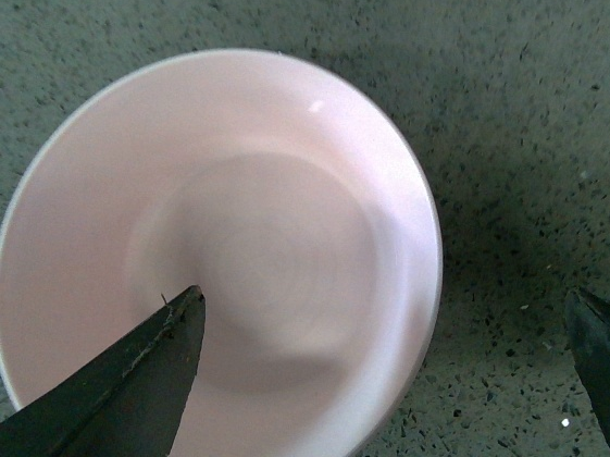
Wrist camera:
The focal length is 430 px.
Relative to my fingers, the bowl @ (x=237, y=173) is on my left.
The approach-axis offset between the TCP and the bowl is 5 cm.
